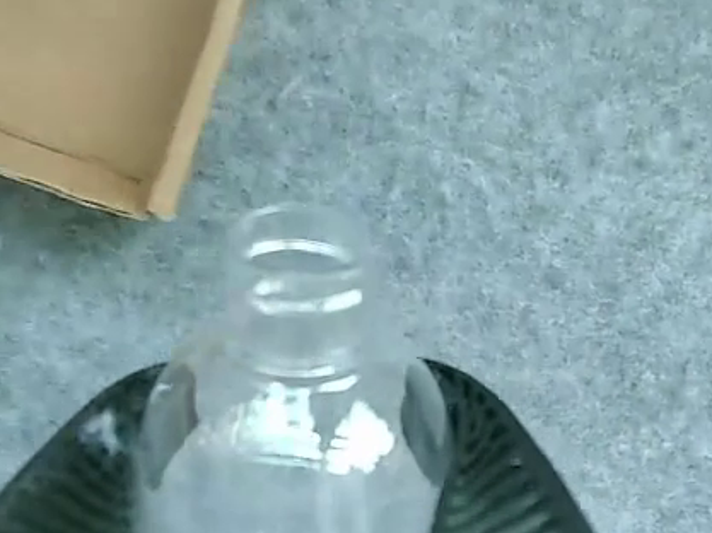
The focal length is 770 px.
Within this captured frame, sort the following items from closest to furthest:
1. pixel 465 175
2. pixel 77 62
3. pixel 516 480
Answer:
pixel 516 480 → pixel 77 62 → pixel 465 175

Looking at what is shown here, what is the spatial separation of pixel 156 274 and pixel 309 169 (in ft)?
0.190

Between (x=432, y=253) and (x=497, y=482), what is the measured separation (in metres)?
0.154

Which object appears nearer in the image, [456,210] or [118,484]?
[118,484]

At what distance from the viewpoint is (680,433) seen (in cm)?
27.1

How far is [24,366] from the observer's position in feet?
0.790

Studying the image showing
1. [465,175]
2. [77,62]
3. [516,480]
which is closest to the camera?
[516,480]

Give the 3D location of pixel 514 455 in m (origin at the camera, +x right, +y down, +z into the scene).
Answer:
(0.020, 0.024, 0.099)

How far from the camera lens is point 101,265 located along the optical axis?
0.236 m

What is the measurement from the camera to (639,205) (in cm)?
25.1

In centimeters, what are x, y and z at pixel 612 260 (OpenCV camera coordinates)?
(8.3, -0.2, 25.4)

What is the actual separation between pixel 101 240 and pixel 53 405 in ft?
0.185

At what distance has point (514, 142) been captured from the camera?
24.1cm

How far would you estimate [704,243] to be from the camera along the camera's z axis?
0.256 metres

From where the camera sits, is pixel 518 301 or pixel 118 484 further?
pixel 518 301

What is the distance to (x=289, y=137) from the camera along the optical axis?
0.233 metres

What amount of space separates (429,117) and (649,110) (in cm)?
7.0

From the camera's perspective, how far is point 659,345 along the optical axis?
0.262m

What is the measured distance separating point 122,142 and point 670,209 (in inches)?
6.84

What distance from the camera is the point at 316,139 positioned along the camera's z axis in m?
0.234

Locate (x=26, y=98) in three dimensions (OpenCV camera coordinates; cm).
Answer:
(-9.6, -4.9, 22.1)

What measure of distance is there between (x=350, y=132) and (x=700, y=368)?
14.2 cm
